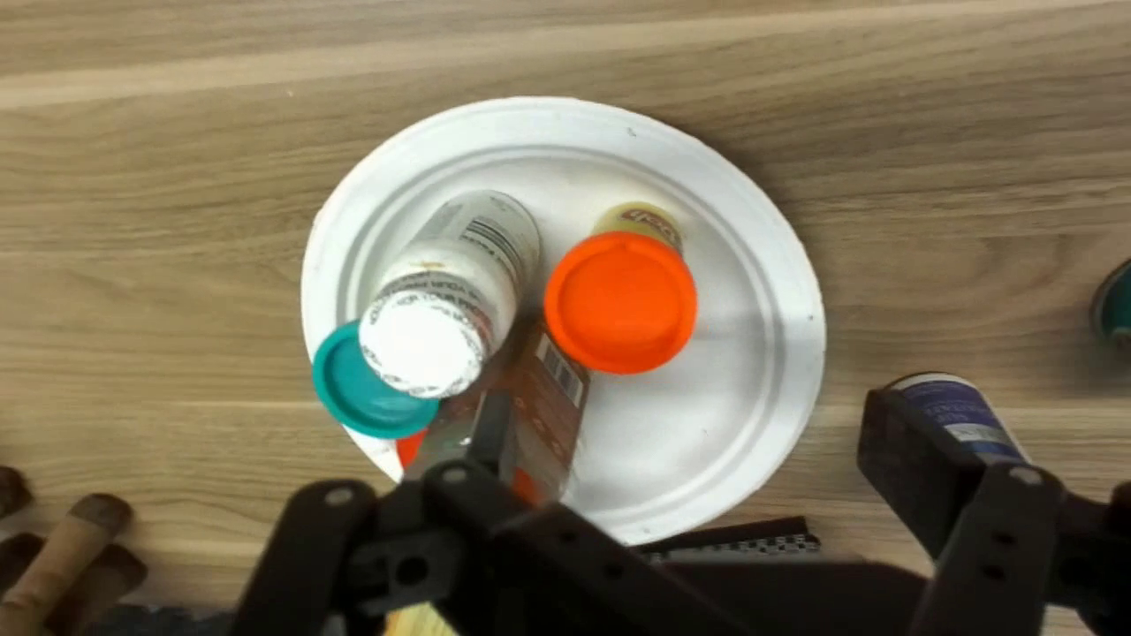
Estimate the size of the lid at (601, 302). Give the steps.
Actual size ≈ 5.0 cm
Opposite edges: (544, 302), (696, 302)
Apparent size = 696 − 544 = 152 px
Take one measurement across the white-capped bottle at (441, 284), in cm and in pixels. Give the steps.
Actual size ≈ 4.2 cm
Opposite edges: (400, 253), (506, 333)
Apparent size = √((506 − 400)² + (333 − 253)²) = 133 px
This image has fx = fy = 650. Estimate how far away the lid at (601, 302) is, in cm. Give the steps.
Depth = focal length × actual size / apparent size = 650 × 5.0 / 152 = 21.4 cm
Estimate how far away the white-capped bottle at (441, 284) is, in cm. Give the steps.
Depth = focal length × actual size / apparent size = 650 × 4.2 / 133 = 20.5 cm
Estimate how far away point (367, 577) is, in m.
0.106
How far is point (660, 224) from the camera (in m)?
0.234
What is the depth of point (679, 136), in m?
0.216
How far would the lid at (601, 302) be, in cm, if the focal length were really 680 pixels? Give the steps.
Depth = focal length × actual size / apparent size = 680 × 5.0 / 152 = 22.4 cm
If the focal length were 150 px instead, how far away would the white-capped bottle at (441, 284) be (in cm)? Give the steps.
Depth = focal length × actual size / apparent size = 150 × 4.2 / 133 = 4.7 cm
